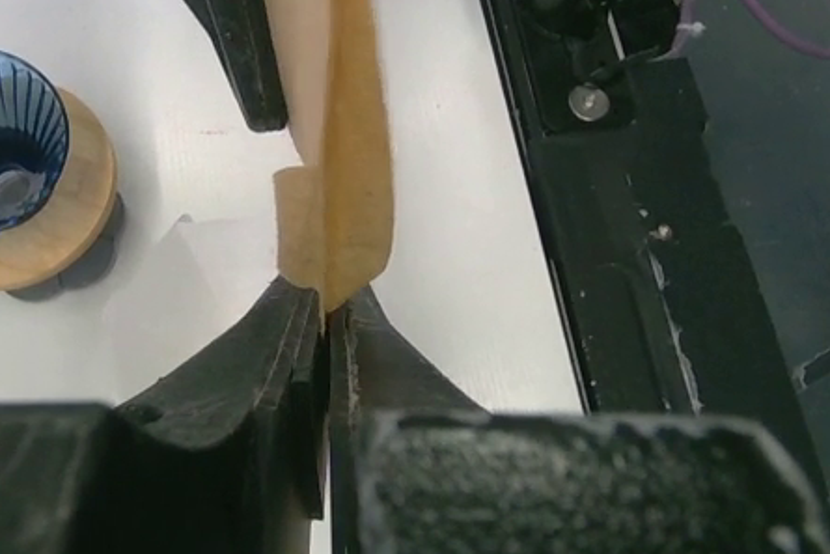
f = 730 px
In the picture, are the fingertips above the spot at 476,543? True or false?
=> true
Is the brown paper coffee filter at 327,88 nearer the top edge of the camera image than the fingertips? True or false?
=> true
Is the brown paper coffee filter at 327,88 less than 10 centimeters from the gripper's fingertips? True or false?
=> true
